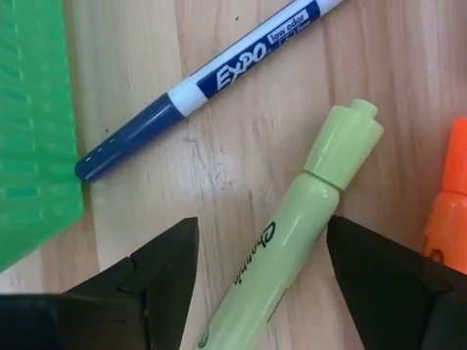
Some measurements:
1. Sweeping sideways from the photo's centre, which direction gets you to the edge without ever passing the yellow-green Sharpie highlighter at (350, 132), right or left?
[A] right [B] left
B
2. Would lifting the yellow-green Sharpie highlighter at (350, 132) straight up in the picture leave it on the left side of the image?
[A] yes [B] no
B
